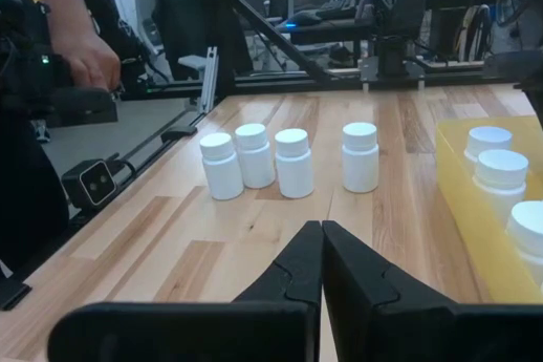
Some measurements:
Input: width of the bottle at (361, 132)? Give it in cm. No need to be exact.
Output: 4 centimeters
Input: Give me a length estimate for the bottle at (361, 132). Give it in cm. No need to be exact.
Output: 8 centimeters
Input: What distance separates the bottle at (361, 132) from the yellow tray at (500, 267)? Give it in cm. No need to be exact.
Output: 18 centimeters
Input: Which has the larger distance to the camera, the bottle at (361, 132) or the yellow tray?
Output: the bottle
